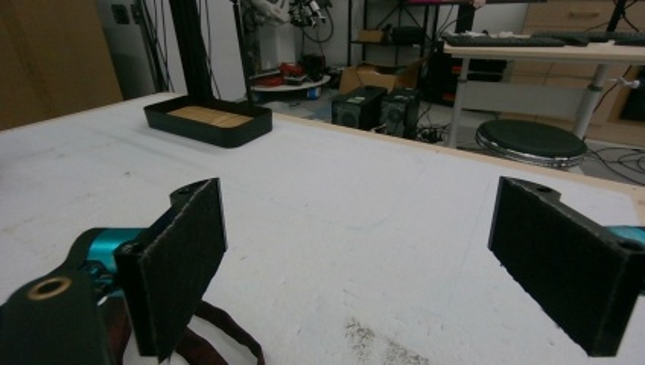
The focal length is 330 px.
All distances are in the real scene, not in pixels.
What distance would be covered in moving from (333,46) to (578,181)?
3490 mm

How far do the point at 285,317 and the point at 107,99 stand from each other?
6.875ft

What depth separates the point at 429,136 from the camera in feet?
7.005

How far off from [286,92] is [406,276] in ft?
10.551

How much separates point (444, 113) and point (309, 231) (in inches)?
109.08

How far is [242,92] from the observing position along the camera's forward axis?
9.575 feet

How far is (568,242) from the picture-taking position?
0.071 m

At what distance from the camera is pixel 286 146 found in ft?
1.486

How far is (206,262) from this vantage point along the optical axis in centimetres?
8.7

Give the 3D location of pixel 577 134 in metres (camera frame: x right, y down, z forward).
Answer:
(1.266, -0.235, 1.628)

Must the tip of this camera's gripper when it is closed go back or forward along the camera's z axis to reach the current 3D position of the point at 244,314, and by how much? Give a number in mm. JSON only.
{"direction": "forward", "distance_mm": 99}

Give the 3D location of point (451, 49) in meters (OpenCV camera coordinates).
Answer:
(0.515, -0.530, 1.317)

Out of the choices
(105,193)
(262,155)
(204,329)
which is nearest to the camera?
(204,329)

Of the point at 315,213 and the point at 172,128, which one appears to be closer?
the point at 315,213

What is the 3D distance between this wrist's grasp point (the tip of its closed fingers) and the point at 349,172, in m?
0.270

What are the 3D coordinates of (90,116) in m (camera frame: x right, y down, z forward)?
(-0.415, -0.117, 0.587)

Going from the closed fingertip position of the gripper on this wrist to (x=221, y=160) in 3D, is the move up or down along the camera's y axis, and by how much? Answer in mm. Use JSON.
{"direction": "up", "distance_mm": 34}

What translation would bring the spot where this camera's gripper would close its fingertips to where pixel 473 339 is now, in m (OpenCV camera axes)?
(0.080, 0.086, 0.081)

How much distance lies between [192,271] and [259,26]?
11.459 feet

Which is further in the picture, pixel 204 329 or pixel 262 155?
pixel 262 155

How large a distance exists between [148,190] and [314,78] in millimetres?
3091

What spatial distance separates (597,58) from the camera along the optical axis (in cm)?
116.6

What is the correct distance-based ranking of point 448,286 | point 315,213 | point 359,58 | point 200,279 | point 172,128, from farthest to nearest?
point 359,58, point 172,128, point 315,213, point 448,286, point 200,279

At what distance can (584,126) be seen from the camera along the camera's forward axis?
1.608m

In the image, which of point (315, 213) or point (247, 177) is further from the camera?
point (247, 177)

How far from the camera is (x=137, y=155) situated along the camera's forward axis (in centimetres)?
43.2

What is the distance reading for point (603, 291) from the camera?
0.207 ft
